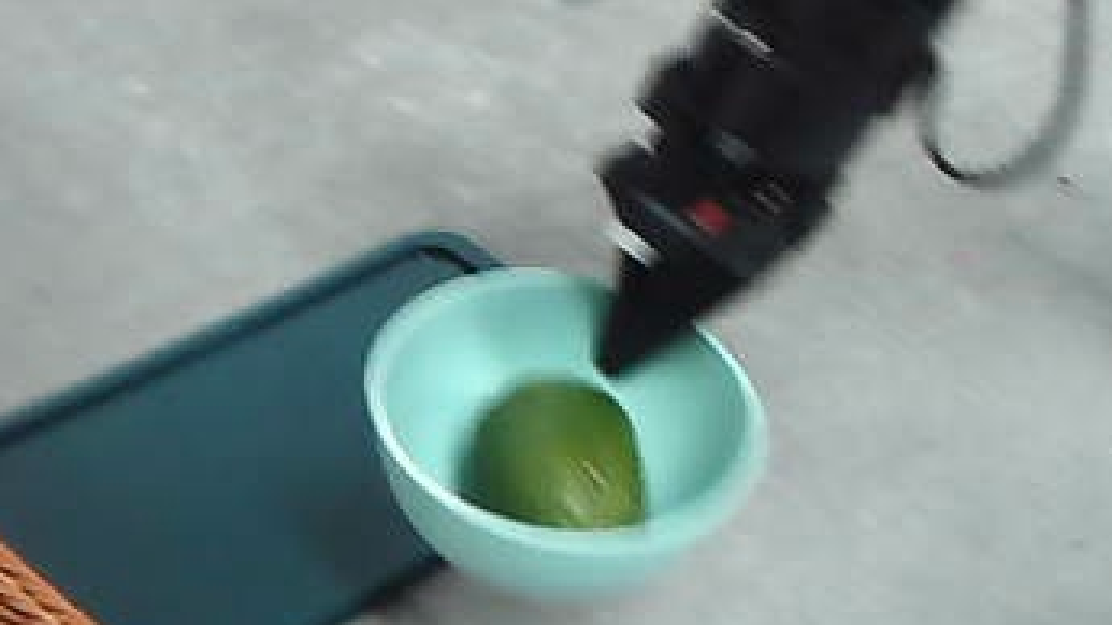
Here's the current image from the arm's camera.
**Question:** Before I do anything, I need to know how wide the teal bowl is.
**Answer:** 129 millimetres

